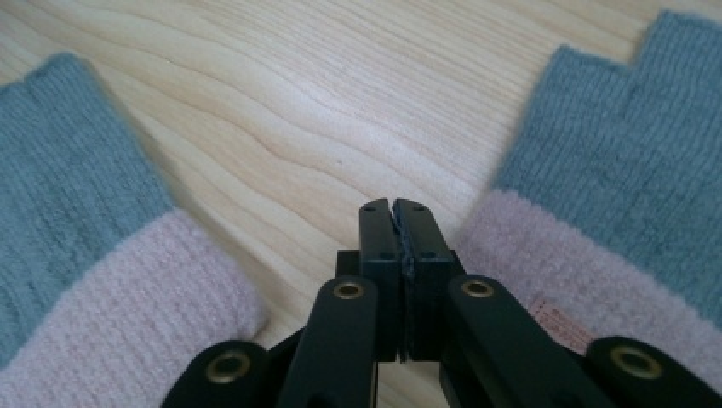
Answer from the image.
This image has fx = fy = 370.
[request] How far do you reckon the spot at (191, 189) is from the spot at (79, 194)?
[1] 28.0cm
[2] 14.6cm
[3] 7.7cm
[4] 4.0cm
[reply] [4] 4.0cm
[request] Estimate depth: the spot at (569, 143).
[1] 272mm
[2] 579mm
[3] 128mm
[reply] [3] 128mm
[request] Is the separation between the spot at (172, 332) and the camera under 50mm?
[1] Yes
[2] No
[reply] [2] No
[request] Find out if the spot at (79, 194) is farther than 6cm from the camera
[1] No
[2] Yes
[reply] [2] Yes
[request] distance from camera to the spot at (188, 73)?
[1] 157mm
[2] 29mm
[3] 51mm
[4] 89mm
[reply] [1] 157mm
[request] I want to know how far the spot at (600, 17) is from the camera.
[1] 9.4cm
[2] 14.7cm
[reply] [2] 14.7cm
